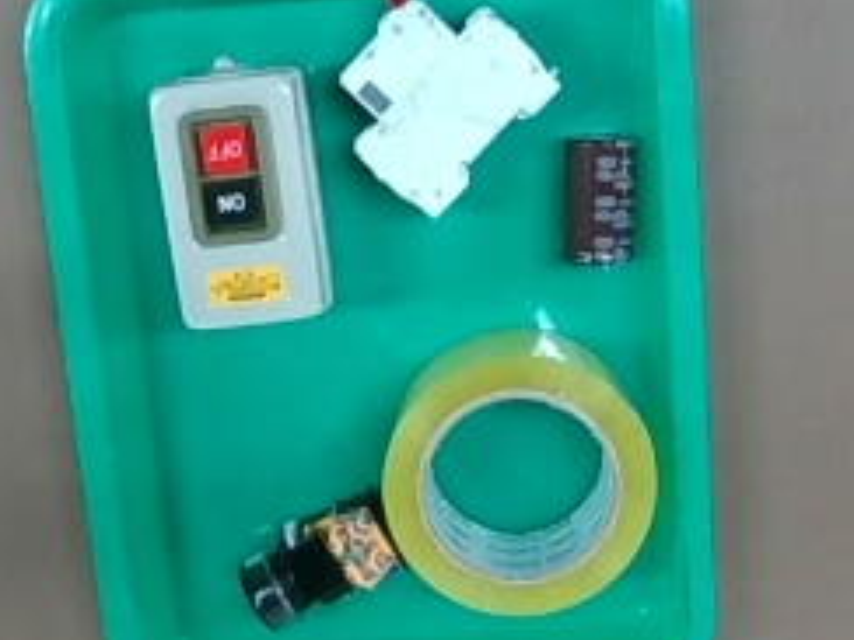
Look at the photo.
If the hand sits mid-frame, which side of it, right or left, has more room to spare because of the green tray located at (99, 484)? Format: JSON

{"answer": "right"}

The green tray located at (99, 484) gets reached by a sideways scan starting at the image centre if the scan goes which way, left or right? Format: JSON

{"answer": "left"}

